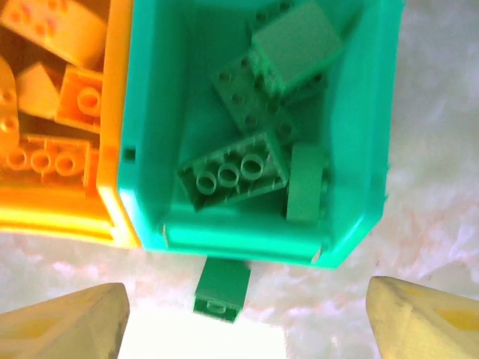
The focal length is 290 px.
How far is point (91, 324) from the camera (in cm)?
7.4
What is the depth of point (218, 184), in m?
0.183
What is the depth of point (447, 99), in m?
0.205
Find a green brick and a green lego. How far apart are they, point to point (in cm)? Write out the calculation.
Green brick: at (296, 46), depth ≈ 15.2 cm
Green lego: at (220, 295), depth ≈ 18.5 cm
Gap across the image ≈ 14.9 cm
Depth gap = 18.5 - 15.2 = 3.3 cm
Distance = sqrt(gap across the image^2 + depth gap^2) = sqrt(14.9^2 + 3.3^2) = 15.3 cm
